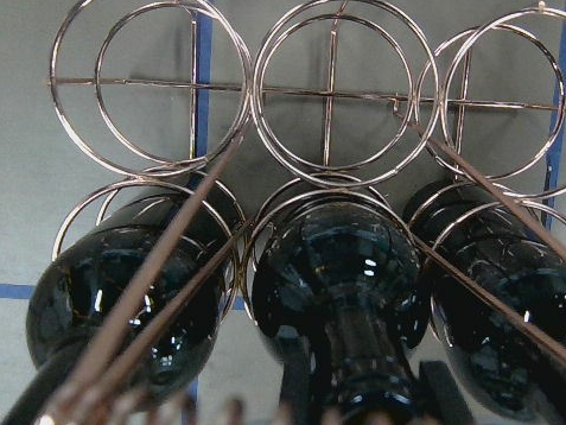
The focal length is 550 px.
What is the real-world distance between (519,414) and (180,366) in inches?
5.27

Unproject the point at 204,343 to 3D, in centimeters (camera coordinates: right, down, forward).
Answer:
(-3.1, 5.3, 22.7)

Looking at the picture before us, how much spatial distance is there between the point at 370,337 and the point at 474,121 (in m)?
0.243

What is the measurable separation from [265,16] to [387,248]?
0.203 m

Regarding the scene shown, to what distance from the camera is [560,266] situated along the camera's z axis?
21.2cm

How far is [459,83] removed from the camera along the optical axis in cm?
35.2

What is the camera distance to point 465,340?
22.5cm

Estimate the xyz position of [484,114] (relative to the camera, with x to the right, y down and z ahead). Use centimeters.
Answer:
(13.5, -6.6, 35.6)

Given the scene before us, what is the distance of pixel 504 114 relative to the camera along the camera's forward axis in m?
0.356

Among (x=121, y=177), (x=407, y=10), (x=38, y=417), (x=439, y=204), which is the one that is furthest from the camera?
(x=121, y=177)

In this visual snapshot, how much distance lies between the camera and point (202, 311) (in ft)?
0.738

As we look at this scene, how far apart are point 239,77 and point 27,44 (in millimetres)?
134

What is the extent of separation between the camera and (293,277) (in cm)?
20.7

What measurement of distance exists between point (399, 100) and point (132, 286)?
224 mm

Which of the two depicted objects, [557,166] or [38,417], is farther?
[557,166]

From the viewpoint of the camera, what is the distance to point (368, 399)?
130mm

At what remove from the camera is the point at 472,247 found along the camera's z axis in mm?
252

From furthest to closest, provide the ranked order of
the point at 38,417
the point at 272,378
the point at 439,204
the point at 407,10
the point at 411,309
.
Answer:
1. the point at 272,378
2. the point at 407,10
3. the point at 439,204
4. the point at 411,309
5. the point at 38,417

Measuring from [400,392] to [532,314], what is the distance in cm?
9.9

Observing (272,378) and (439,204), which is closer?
(439,204)

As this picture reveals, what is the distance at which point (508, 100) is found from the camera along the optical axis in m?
0.354

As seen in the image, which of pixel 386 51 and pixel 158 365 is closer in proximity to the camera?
pixel 158 365

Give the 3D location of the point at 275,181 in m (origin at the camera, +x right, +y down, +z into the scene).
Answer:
(-0.005, -0.021, 0.368)
